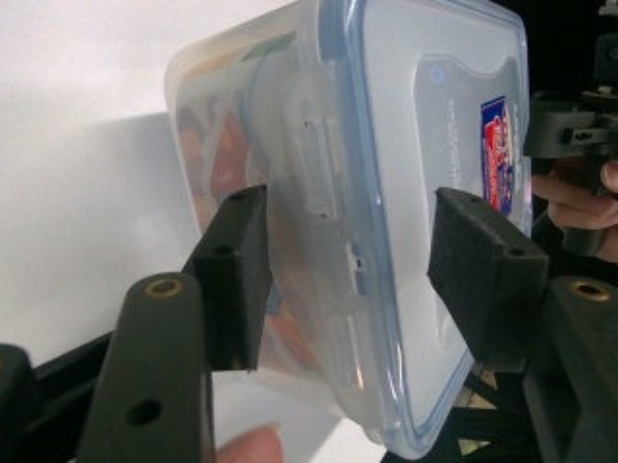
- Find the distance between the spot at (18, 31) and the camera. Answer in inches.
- 4.7 inches
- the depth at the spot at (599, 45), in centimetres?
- 27.1 centimetres
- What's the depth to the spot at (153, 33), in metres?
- 0.151 metres
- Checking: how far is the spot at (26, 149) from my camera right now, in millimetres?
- 114 millimetres
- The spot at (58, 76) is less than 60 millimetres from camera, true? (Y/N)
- N
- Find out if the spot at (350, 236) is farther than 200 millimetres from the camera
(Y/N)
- N
